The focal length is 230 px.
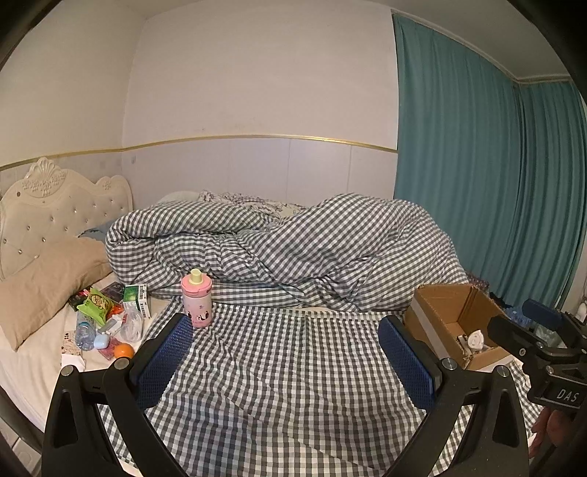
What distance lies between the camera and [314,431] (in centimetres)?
30.6

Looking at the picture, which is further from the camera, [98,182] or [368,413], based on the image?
[98,182]

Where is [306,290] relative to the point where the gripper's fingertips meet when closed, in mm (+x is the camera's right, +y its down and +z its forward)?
(65, 84, 548)

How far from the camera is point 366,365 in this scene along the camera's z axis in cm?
46.1

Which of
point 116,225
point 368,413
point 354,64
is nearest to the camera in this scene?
point 368,413

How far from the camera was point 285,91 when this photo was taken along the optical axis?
1191 millimetres

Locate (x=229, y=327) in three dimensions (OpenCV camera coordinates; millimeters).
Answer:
(-150, 207, 584)

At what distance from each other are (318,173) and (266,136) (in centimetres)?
41.5

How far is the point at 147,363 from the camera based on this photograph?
0.069 m

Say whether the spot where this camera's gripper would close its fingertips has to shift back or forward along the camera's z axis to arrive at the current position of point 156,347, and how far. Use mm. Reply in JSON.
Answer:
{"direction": "back", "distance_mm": 51}

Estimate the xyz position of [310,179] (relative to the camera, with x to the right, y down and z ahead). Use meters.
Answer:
(0.163, -0.460, 1.396)

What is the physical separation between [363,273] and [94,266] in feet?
3.279

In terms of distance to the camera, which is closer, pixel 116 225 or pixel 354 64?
pixel 116 225

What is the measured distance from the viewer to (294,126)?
1.278 meters

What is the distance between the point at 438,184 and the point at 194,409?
1881mm

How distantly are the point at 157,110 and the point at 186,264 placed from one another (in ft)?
4.528

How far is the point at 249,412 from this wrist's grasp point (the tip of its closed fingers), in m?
0.355

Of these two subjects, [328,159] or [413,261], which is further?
[328,159]

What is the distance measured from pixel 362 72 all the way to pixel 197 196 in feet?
4.393

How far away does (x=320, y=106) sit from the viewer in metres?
1.215

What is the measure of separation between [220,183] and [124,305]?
1.098m

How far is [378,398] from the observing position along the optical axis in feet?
1.207

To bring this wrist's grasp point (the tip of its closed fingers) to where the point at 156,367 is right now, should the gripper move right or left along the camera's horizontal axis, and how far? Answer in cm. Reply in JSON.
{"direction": "left", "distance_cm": 5.3}

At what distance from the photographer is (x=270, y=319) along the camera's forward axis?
2.044 feet

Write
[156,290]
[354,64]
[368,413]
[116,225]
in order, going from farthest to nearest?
[354,64], [156,290], [116,225], [368,413]

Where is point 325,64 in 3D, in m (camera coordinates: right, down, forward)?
(0.266, -1.229, 1.092)

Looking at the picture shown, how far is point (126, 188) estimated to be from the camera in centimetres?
138.4
